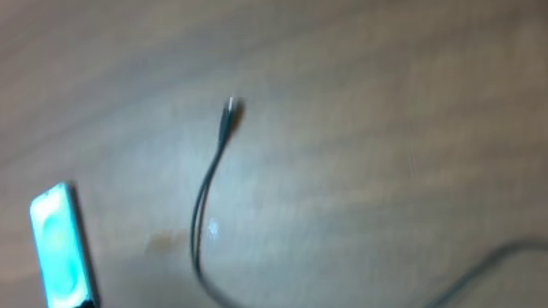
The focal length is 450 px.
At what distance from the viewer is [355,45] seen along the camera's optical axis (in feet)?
1.171

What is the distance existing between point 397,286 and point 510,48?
7.44 inches

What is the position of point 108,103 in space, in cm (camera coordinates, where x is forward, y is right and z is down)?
(49.3, -17.5, -5.4)

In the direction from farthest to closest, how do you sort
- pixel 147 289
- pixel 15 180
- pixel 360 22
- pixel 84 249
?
pixel 15 180, pixel 84 249, pixel 147 289, pixel 360 22

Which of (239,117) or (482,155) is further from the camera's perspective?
(239,117)

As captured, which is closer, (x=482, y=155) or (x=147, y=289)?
(x=482, y=155)

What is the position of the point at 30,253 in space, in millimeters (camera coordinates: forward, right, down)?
(535, -279, 116)

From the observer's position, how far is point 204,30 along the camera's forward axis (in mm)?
437

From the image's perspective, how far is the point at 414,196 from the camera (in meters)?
0.321

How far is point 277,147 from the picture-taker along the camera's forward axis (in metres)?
0.384

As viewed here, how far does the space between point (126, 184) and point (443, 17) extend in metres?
0.338

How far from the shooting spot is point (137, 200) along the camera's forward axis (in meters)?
0.458

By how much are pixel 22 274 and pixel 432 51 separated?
1.674 feet

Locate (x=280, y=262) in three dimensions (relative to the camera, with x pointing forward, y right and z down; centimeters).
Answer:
(37.1, 0.6, 9.1)

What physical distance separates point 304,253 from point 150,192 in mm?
178

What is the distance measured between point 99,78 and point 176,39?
11.0 centimetres

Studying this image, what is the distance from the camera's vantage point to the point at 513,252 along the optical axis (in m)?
0.284

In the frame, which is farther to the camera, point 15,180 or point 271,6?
point 15,180

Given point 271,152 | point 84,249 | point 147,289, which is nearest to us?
point 271,152

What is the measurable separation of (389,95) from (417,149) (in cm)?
4.8

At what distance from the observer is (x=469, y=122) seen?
1.006ft

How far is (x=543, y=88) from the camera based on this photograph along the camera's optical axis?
285mm

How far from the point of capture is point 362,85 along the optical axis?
351 millimetres
